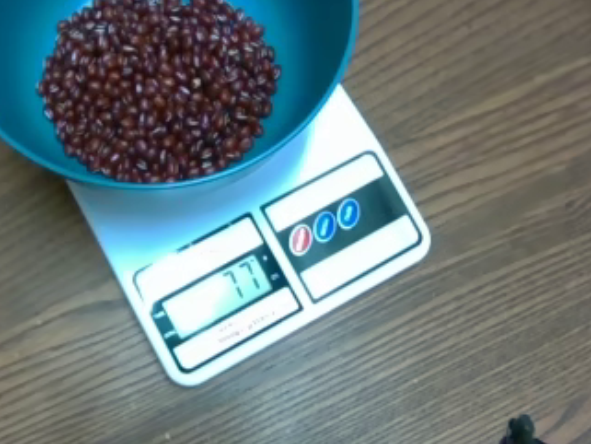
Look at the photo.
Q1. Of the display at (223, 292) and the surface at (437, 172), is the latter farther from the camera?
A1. yes

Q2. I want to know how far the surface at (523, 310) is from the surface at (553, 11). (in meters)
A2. That's roughly 0.187 meters.

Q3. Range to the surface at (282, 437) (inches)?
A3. It's 11.6 inches away.

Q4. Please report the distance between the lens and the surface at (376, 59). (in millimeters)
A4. Depth: 365 millimeters.

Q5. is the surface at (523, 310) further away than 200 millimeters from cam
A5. yes

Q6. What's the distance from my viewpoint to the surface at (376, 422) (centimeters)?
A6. Maybe 30.5 centimeters.

